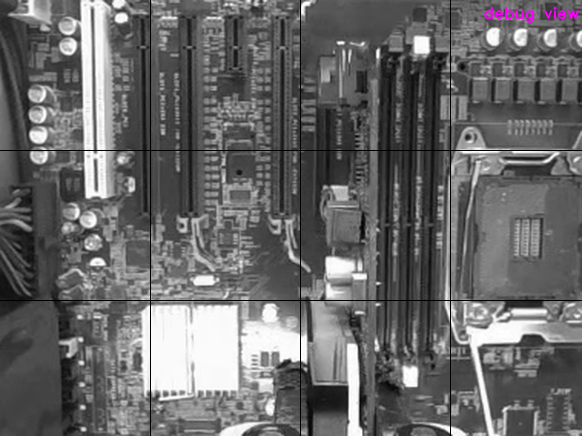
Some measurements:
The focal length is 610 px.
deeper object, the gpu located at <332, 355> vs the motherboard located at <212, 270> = the motherboard
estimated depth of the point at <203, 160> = 28 centimetres
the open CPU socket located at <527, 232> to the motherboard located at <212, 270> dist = 15 centimetres
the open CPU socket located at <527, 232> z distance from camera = 28 centimetres
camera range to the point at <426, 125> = 27 centimetres
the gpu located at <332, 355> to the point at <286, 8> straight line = 18 centimetres
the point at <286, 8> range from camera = 27 centimetres
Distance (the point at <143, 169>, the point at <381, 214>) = 11 centimetres
